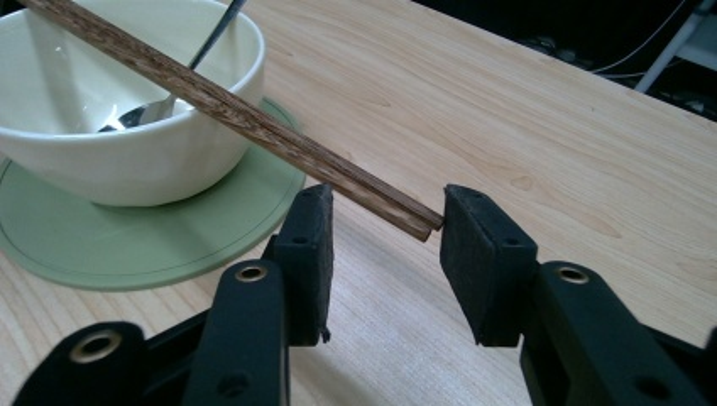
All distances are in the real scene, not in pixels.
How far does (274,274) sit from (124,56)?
0.12 metres

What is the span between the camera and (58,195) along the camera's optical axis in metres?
0.18

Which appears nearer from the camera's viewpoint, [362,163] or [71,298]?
[71,298]

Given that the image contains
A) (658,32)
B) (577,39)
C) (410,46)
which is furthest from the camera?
(577,39)

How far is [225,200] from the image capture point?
189 mm

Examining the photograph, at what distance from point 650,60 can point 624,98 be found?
1.54m

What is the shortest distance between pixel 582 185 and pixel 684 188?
69mm

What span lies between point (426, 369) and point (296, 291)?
0.313ft

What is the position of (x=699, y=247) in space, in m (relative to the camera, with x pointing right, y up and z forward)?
(0.188, -0.025, 0.201)

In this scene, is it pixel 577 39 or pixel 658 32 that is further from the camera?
pixel 577 39

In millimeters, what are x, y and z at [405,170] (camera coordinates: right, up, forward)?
(28, 20, 222)

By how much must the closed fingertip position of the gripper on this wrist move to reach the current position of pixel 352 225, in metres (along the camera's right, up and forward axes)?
(-0.012, -0.005, 0.079)

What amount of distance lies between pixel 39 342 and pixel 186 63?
155 millimetres

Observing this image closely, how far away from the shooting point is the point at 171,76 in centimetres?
13.4

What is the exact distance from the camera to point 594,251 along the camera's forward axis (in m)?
0.19

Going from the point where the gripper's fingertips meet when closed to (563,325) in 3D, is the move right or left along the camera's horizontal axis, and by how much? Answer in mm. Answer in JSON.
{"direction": "right", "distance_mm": 24}

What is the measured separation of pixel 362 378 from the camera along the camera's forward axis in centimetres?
14.3

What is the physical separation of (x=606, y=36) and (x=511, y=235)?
6.349 ft

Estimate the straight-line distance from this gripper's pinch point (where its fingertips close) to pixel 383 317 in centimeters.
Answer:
6.4

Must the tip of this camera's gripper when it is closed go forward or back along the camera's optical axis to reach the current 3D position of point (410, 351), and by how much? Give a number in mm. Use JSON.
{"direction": "forward", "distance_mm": 39}

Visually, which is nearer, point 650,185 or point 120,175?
point 120,175

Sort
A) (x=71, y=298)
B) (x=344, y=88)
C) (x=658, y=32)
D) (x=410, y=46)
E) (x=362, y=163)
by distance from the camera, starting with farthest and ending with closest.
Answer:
(x=658, y=32) → (x=410, y=46) → (x=344, y=88) → (x=362, y=163) → (x=71, y=298)

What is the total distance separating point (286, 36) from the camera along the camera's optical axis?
1.050 feet

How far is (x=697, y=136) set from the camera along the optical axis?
271 mm

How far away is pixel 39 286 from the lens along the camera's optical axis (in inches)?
6.17

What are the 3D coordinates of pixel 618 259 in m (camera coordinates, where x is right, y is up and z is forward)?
(0.136, -0.030, 0.191)

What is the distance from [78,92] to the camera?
0.640 ft
